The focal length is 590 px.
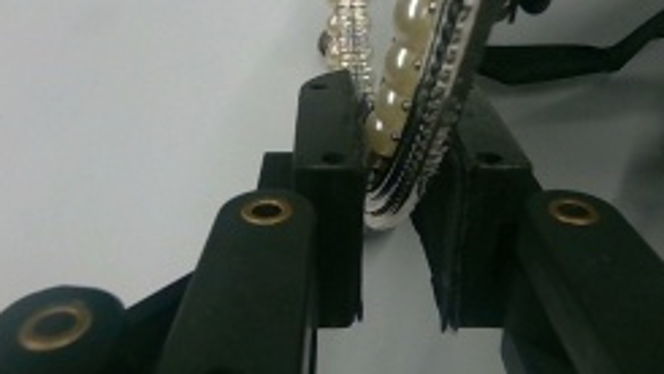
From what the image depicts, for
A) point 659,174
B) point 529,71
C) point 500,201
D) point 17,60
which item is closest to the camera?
point 500,201

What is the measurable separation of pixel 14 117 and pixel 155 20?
0.065 metres

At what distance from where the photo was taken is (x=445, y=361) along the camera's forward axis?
0.421 ft

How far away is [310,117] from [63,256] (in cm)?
11.7

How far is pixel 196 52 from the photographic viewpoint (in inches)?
8.21

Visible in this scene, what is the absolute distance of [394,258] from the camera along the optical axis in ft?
0.473

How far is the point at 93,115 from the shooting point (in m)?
0.209

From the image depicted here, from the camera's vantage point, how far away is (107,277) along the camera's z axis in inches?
6.69

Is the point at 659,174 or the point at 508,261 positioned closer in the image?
the point at 508,261

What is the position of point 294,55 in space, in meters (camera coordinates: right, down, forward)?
(-0.012, -0.043, 0.191)

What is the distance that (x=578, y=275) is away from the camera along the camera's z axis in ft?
0.214

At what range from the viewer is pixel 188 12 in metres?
0.223

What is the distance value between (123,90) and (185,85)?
0.086 ft

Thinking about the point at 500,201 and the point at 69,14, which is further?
the point at 69,14

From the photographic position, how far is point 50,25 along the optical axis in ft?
0.822

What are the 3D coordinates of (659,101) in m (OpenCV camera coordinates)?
(0.081, -0.021, 0.141)

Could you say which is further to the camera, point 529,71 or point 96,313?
point 529,71

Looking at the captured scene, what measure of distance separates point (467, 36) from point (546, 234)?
26 millimetres

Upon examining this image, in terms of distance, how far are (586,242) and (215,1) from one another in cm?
18.6

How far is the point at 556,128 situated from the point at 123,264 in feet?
0.408

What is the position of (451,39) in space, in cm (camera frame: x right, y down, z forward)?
(1.5, -1.8, 7.1)

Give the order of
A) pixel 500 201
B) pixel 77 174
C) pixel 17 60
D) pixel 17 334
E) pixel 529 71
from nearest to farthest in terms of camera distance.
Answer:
pixel 17 334 < pixel 500 201 < pixel 529 71 < pixel 77 174 < pixel 17 60

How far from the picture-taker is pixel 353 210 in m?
0.086
